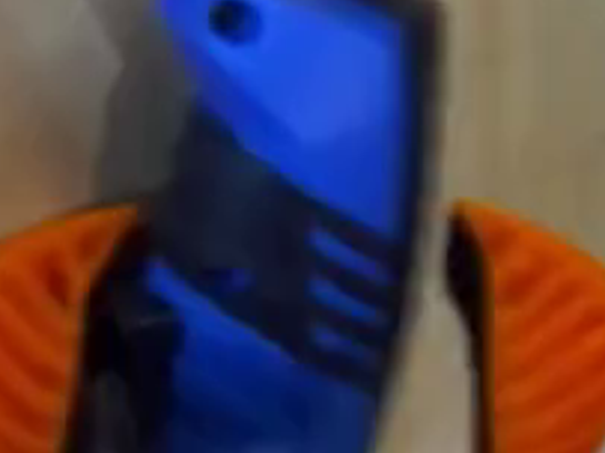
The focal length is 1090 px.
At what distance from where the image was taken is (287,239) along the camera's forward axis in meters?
0.18

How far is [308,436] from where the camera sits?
0.605ft

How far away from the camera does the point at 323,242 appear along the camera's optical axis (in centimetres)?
17.7

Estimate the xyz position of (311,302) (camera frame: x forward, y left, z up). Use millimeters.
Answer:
(179, -1, -12)

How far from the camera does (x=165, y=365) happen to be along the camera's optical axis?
18.1 cm

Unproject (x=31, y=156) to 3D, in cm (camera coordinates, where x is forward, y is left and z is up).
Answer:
(18.0, 4.5, 1.2)

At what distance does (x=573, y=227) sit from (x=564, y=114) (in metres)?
0.04

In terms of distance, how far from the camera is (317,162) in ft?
0.57

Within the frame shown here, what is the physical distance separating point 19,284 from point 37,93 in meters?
0.03

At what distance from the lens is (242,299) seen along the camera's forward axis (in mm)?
180

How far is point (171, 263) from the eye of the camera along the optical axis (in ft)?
0.59

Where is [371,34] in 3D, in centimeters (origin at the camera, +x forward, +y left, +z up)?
(17.2, -1.1, 3.0)

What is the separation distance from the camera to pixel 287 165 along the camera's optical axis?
0.17 m

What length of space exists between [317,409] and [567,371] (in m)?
0.05

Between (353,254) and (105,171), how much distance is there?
4.7 centimetres

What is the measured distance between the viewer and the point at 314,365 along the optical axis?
182mm
